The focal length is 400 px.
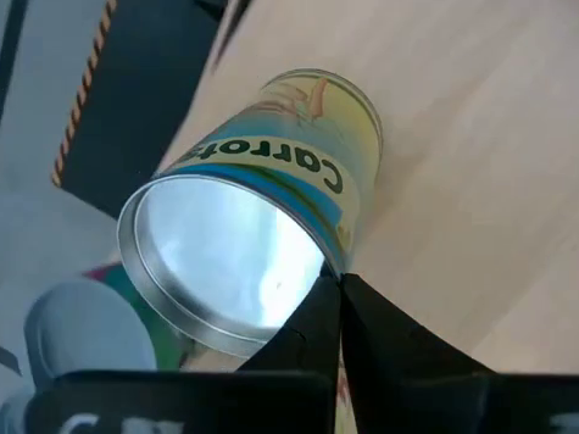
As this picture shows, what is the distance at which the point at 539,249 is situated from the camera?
0.181 metres

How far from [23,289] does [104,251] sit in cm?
41.2

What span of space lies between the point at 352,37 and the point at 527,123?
91mm

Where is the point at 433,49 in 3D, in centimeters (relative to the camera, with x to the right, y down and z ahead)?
(6.8, -7.9, 18.3)

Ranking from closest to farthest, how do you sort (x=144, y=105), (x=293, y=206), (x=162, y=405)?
1. (x=162, y=405)
2. (x=293, y=206)
3. (x=144, y=105)

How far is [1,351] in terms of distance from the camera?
157.9 cm

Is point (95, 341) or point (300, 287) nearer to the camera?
point (300, 287)

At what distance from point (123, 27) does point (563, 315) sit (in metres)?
1.409

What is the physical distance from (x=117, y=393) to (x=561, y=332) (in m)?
0.373

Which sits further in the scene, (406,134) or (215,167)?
(406,134)

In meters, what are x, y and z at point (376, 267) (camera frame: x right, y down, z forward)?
(0.044, 0.026, 0.201)

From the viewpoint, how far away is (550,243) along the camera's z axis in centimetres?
17.9

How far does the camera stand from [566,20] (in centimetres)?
16.9

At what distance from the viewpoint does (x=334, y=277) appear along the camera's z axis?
10.3 centimetres

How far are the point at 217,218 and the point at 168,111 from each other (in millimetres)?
1243

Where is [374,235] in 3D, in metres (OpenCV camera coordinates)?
(0.043, 0.010, 0.200)

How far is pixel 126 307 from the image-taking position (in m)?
0.145

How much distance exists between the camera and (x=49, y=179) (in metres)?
1.428

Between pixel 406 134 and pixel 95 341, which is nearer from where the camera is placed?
pixel 95 341

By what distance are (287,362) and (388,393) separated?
18 millimetres

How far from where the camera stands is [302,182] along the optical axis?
109 mm

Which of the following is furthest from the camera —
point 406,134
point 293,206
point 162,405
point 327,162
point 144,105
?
point 144,105

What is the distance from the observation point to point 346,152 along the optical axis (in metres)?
0.137
